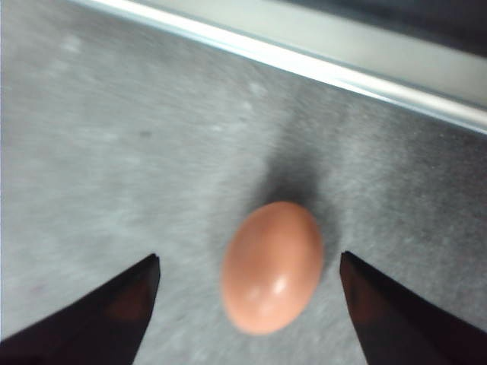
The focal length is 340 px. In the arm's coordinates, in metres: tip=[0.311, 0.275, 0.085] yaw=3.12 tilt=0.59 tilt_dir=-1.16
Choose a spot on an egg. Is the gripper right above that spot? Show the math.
Egg: at (272, 260)
Going straight down, the gripper lands at: (264, 260)
Gap right in the image ~ 0.004 m
Gap up in the image ~ 0.000 m
Image right, in the arm's axes = (cos(yaw), sin(yaw)) = (cos(3.12), sin(3.12)) = (-1.000, 0.022)
Image up, in the arm's axes = (-sin(yaw), cos(yaw)) = (-0.022, -1.000)
Move = gap right * image right + gap up * image up = 0.004 * (-1.000, 0.022) + 0.000 * (-0.022, -1.000) = (-0.004, 0.000) m
New position = tip + move = (0.311, 0.275) + (-0.004, 0.000) = (0.307, 0.275) m
Length of the move = sqrt((-0.004)**2 + 0.000**2) = 0.004 m
Lined up (within 0.02 m)? 0.004 < 0.02, so yes
